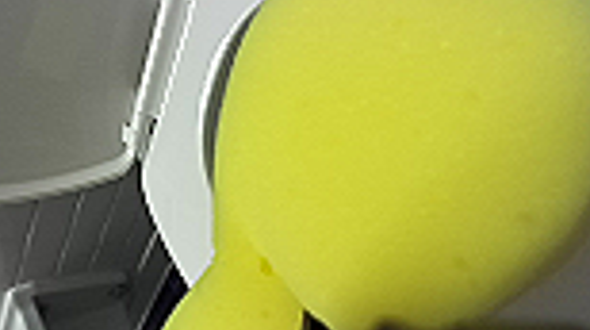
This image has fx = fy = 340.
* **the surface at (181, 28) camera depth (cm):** 33
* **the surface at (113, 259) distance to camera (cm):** 89
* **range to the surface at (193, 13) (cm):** 33
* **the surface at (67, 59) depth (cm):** 30
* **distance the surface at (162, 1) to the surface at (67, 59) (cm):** 11
